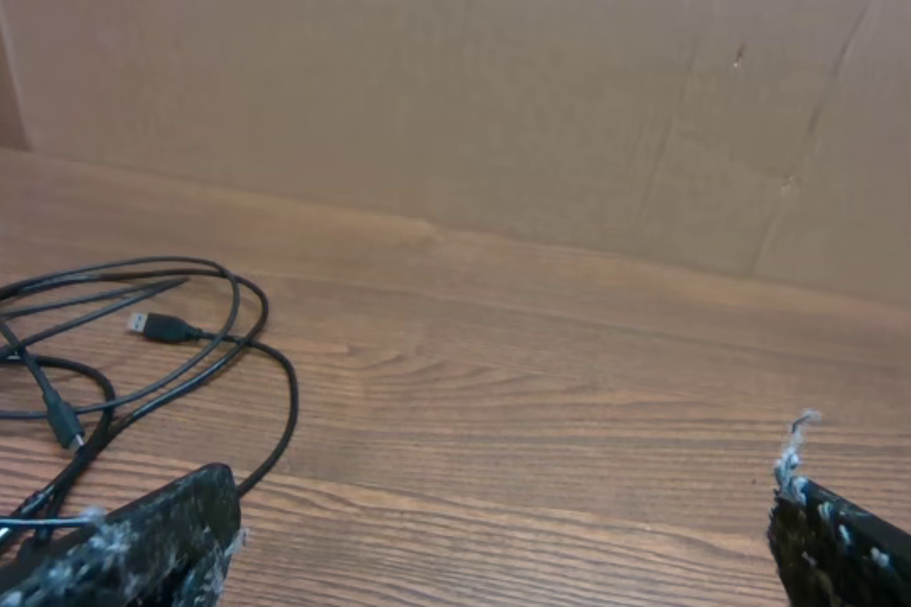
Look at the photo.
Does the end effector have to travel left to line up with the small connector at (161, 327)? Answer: Yep
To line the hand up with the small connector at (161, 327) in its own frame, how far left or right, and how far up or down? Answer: Left: 0.234 metres and down: 0.100 metres
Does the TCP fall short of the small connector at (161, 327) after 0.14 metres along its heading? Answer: Yep
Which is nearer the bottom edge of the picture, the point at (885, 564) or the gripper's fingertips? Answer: The point at (885, 564)
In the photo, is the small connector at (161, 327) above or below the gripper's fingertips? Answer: Above
